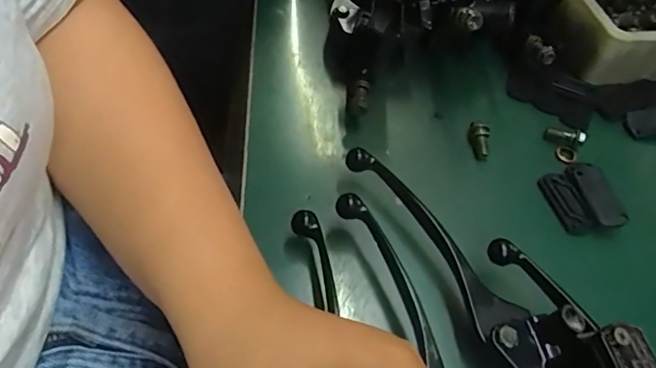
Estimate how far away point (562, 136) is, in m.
0.404
